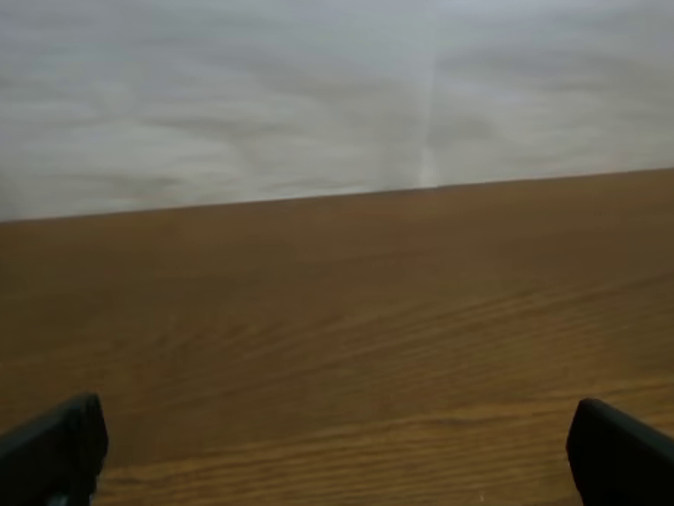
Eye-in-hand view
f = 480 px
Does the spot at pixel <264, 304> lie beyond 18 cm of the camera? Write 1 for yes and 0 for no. 1
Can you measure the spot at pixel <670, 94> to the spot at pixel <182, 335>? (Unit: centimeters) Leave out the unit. 73.4
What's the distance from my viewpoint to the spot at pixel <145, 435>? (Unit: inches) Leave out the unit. 12.3
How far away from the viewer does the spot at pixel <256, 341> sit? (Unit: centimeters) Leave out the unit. 39.3
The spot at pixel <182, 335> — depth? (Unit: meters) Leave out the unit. 0.399
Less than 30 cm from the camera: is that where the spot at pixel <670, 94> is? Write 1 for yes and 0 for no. 0
